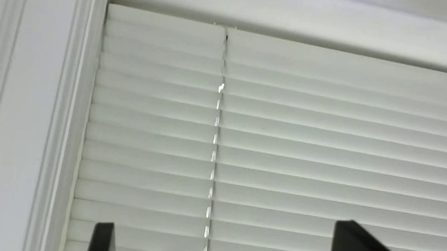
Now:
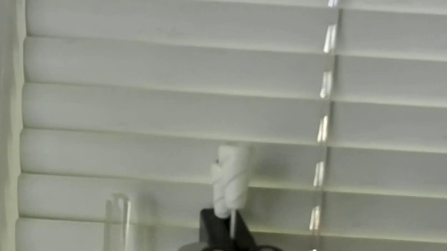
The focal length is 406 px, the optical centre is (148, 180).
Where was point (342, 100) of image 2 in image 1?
[213, 239]
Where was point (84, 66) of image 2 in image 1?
[99, 214]
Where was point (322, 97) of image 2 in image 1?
[204, 237]
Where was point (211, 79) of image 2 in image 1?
[156, 225]
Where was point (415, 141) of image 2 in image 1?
out of view
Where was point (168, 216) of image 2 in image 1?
out of view
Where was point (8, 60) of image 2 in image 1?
[65, 209]
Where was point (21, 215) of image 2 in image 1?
out of view
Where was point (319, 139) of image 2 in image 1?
out of view
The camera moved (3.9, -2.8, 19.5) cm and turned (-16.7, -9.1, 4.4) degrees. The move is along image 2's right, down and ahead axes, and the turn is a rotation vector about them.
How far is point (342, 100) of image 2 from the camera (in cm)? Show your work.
Match in image 1: (213, 239)
Lens distortion: small
With the camera's turn undone = (213, 239) rotated by (16.7, 9.1, -4.4) degrees = (282, 112)
Disparity in x = 282 − 342 = -60 px
Pixels from centre = 282 − 148 = 134 px
Depth = (focal length × move right − pixels from centre × move ahead) / disparity = (406 × 3.9 − 134 × 19.5) / (-60) = (1583.4 − 2613) / (-60) = -1029.6 / (-60) = 17.2 cm
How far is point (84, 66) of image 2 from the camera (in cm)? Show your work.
Match in image 1: (99, 214)
Lens distortion: small
With the camera's turn undone = (99, 214) rotated by (16.7, 9.1, -4.4) degrees = (162, 96)
Disparity in x = 162 − 84 = 78 px
Pixels from centre = 162 − 148 = 14 px
Depth = (focal length × move right − pixels from centre × move ahead) / disparity = (406 × 3.9 − 14 × 19.5) / 78 = (1583.4 − 273) / 78 = 1310.4 / 78 = 16.8 cm
